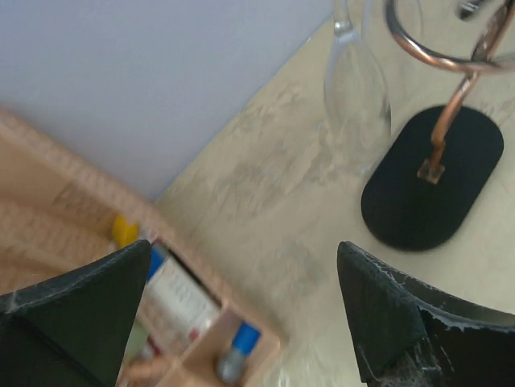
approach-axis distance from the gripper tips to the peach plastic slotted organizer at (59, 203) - 19.1 cm
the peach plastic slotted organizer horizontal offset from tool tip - Left by 25.8 cm
